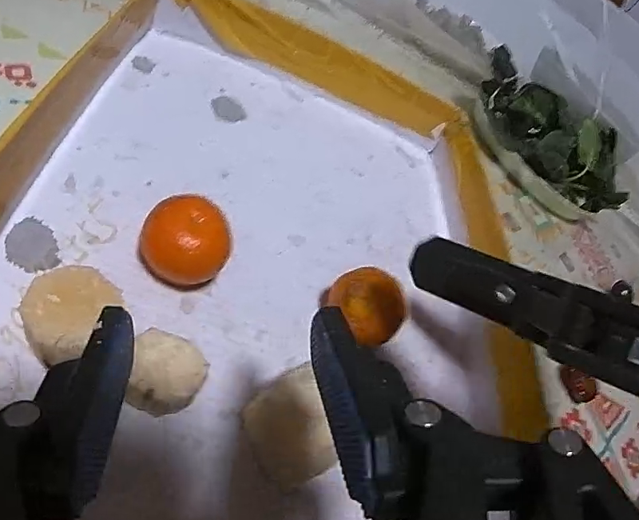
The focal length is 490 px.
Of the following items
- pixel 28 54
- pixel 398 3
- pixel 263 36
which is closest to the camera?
pixel 28 54

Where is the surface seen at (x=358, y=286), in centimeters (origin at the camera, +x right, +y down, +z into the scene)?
(1.6, 1.1, 20.7)

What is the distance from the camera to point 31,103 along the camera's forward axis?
0.493 feet

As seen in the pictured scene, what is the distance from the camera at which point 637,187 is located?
54.3 cm

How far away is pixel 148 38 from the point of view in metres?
0.276

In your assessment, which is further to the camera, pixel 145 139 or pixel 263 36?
pixel 263 36

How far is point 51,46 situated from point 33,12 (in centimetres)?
4.3

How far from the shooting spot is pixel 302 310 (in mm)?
213

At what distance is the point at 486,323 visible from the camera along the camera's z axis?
0.809ft

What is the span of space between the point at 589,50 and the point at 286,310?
578mm

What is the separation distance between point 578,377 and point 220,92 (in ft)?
0.939

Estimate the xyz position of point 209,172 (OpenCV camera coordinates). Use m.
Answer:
(-0.054, -0.043, 0.234)

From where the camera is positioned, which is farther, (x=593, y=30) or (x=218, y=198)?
(x=593, y=30)

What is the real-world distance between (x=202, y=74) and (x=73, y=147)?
11.1cm

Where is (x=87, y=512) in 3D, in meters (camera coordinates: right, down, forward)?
(-0.065, 0.080, 0.123)

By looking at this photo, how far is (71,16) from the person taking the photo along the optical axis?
0.853ft

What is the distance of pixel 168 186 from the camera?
21.5cm

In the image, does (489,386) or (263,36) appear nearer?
(489,386)

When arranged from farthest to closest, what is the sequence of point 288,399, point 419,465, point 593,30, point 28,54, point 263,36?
point 593,30, point 263,36, point 28,54, point 288,399, point 419,465

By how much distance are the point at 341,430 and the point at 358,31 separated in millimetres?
455

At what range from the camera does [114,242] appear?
184mm

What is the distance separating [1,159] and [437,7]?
51.0 cm

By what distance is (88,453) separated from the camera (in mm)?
74
